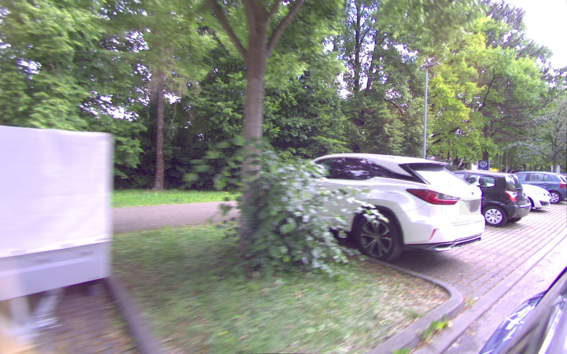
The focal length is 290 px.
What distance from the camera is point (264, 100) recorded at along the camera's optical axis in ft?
13.6

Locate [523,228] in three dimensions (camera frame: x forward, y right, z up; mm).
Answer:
(7668, 6371, -1373)

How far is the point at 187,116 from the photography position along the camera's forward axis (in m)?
15.8

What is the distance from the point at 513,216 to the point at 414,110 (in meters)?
11.1

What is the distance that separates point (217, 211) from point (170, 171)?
43.0 feet

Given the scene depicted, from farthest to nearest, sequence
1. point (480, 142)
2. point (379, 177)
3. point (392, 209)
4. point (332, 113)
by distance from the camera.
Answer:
point (480, 142) > point (332, 113) > point (379, 177) > point (392, 209)

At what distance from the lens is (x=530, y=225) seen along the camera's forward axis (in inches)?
319

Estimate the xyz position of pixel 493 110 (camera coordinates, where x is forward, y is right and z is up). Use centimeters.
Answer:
(2560, 1866, 530)

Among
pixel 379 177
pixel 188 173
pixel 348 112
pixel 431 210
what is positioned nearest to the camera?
pixel 188 173

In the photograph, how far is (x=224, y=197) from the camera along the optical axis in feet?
11.6

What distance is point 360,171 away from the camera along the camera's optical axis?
16.5 feet

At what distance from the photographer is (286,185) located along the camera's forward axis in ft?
12.2

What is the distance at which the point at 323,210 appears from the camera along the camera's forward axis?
5507 mm

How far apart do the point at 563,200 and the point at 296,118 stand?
13916 mm

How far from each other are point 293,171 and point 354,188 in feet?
5.46

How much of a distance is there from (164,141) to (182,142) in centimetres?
124

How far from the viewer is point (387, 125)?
17.5m

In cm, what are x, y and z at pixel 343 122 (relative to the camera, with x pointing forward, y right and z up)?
(1866, 406, 316)

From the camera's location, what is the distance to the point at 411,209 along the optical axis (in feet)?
13.7

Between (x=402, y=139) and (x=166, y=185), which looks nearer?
(x=166, y=185)

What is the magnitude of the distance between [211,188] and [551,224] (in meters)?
14.0

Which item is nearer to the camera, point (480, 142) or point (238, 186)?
point (238, 186)

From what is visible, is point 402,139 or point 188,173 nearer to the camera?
point 188,173
